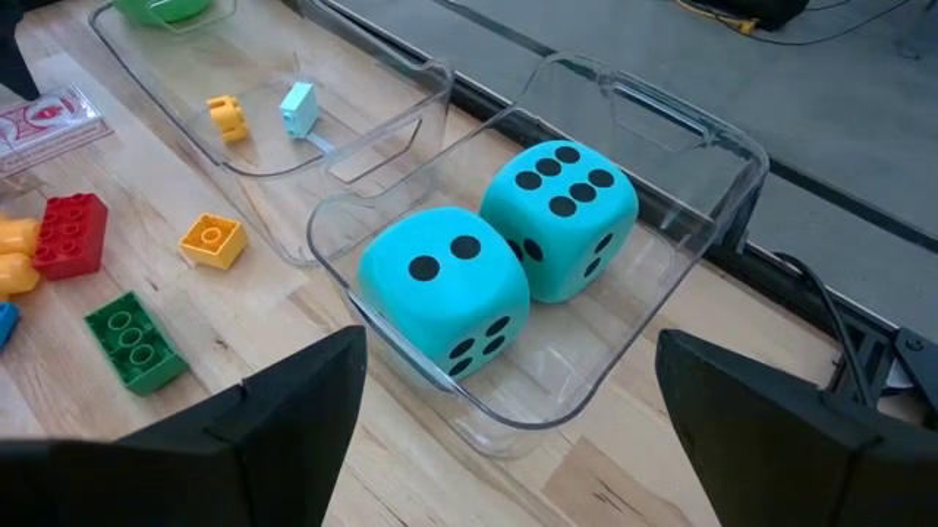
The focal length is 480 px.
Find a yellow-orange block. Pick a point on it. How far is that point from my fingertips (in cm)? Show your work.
Where the fingertips would meet: pixel (516, 346), depth ~ 10.9 cm
Yellow-orange block: pixel (213, 243), depth ~ 34.3 cm
Ahead = object depth - fingertip depth = 34.3 - 10.9 = 23.4 cm
Right of the fingertips ~ -19.7 cm
Down from the fingertips ~ -3.4 cm
Straight-line distance = sqrt(ahead**2 + right**2 + down**2) = sqrt(23.4**2 + (-19.7)**2 + (-3.4)**2) = 30.8 cm
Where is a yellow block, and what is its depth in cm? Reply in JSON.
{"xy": [21, 229], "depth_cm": 33.5}
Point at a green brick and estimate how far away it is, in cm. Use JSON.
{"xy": [148, 363], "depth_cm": 29.1}
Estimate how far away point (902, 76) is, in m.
2.214
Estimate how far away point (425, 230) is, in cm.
27.9
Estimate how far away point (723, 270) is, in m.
0.380
